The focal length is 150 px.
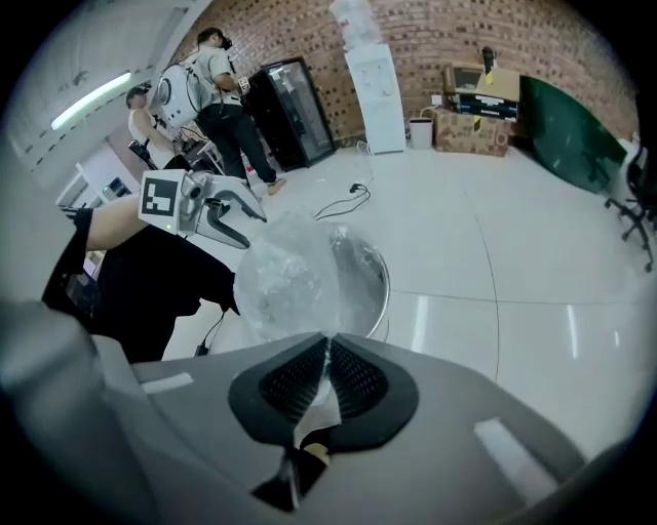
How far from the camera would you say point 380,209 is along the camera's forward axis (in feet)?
2.467

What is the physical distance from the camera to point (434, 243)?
1.781ft

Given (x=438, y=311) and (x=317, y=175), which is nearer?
(x=438, y=311)

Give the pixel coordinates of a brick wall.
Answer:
[431,31]

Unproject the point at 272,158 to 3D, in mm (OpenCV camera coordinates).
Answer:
(-726, -1268, 1718)

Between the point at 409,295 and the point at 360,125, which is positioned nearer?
the point at 409,295

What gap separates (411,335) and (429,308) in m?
0.106

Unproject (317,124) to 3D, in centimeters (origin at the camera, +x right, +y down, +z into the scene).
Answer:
(-12.0, -137.5, 130.7)

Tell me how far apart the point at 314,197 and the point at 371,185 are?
0.391 metres

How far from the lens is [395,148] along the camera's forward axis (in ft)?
3.564

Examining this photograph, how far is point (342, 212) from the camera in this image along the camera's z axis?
32.69 inches

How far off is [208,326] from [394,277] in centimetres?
93.0

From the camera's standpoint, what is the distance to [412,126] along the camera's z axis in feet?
3.061

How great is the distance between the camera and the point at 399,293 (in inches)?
19.06

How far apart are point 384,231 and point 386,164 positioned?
716mm

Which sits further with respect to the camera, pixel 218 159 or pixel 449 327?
pixel 218 159

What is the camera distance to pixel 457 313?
381mm

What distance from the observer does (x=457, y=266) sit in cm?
46.0
